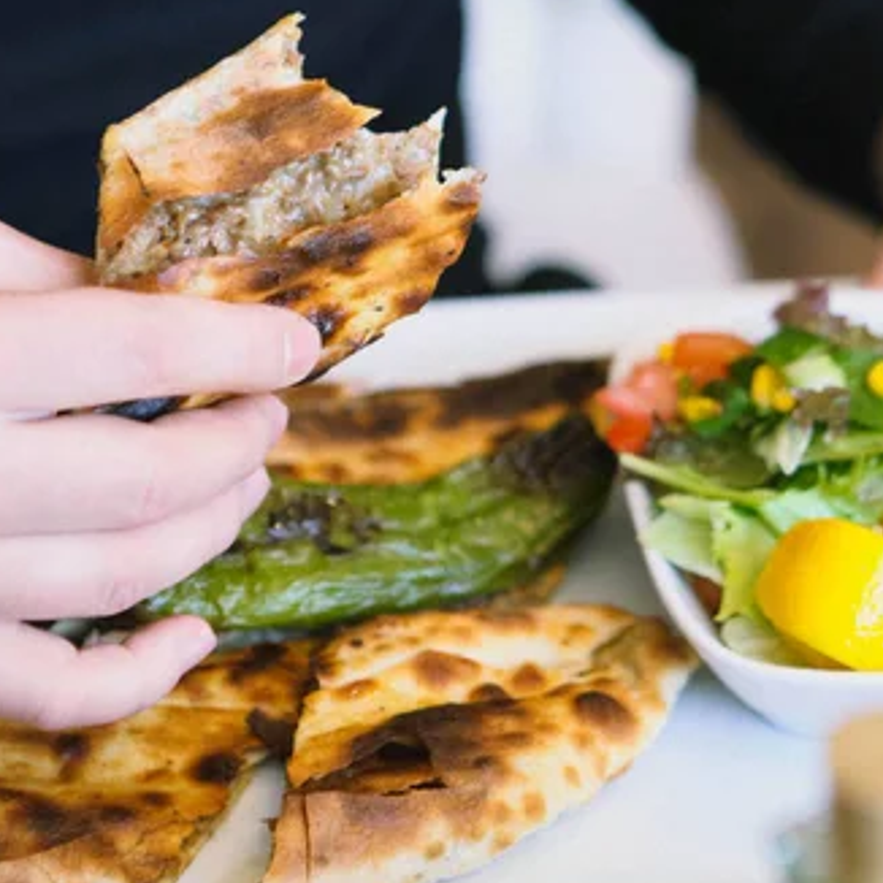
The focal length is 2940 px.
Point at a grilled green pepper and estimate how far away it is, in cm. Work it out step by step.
Pixel: (399, 540)
Edge pixels: (139, 616), (610, 475)
Size in the image = √((610 − 139)² + (616 − 475)²) = 492 px
Actual size ≈ 12.4 cm
Distance from the camera = focal length × actual size ÷ size in the image = 2940 × 12.4 ÷ 492 = 74.1 cm
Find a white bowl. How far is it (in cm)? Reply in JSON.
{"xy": [776, 681], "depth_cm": 67.3}
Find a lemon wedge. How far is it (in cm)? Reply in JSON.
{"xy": [846, 594], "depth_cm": 67.8}
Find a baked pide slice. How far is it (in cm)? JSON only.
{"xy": [456, 748], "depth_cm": 66.2}
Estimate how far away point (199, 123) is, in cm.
65.3
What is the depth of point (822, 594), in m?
0.680
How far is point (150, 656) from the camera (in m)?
0.637
